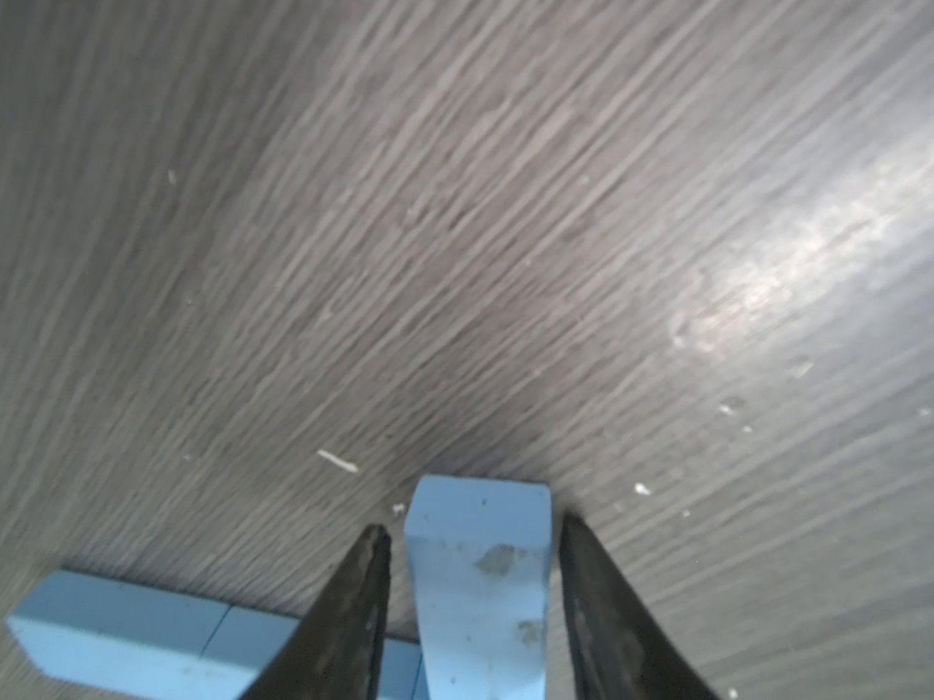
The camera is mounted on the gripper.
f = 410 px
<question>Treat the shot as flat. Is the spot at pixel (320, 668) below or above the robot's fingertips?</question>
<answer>In the shot, the spot at pixel (320, 668) is below the robot's fingertips.</answer>
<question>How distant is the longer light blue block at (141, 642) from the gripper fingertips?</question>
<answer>About 97 mm straight-line.</answer>
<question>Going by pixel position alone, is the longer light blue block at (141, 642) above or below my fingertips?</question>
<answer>The longer light blue block at (141, 642) appears below the fingertips in the picture.</answer>
